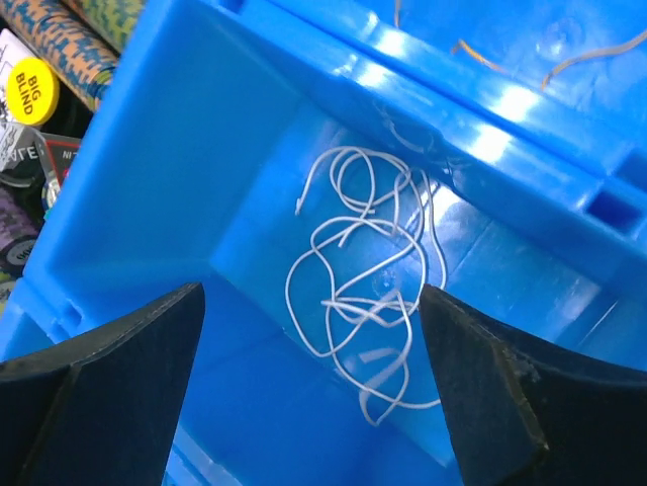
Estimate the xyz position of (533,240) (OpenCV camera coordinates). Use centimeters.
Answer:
(10.4, -0.3, 18.8)

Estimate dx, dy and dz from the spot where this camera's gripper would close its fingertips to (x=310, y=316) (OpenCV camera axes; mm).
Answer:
(-1, 24, 93)

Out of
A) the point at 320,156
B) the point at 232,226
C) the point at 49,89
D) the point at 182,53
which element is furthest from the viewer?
the point at 49,89

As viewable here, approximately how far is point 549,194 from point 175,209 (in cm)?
17.6

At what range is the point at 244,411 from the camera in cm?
16.7

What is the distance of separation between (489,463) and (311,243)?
16.4 cm

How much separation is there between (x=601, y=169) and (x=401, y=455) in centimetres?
16.6

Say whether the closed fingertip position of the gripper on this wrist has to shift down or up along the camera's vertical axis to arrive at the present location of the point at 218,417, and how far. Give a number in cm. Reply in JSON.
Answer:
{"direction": "down", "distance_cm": 5.0}

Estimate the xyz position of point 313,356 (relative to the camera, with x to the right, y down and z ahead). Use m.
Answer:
(-0.001, 0.067, 0.240)

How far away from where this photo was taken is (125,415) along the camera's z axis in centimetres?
8.9

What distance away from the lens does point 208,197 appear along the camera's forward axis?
0.230 metres

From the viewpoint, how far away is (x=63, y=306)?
16.8cm

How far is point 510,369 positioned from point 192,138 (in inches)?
6.64

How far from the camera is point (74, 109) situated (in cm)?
29.1

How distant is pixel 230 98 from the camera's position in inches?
7.68

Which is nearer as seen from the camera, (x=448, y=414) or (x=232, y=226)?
(x=448, y=414)

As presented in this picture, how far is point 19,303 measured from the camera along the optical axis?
0.177m

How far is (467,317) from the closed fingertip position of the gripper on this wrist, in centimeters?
6.0

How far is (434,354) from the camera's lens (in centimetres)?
13.2

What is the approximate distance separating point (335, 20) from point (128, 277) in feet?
0.507

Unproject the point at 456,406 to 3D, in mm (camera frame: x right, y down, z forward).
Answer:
(40, 45, 111)

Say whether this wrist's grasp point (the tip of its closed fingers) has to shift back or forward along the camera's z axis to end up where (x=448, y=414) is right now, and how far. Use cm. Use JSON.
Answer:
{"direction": "back", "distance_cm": 3.1}

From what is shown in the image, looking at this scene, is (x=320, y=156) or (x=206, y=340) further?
(x=320, y=156)

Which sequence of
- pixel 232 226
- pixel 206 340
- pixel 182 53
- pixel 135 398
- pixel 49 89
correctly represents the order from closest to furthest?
pixel 135 398
pixel 182 53
pixel 206 340
pixel 232 226
pixel 49 89

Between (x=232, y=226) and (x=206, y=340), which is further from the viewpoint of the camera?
(x=232, y=226)

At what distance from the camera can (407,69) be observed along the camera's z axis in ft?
0.375

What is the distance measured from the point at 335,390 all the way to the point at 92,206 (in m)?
0.154
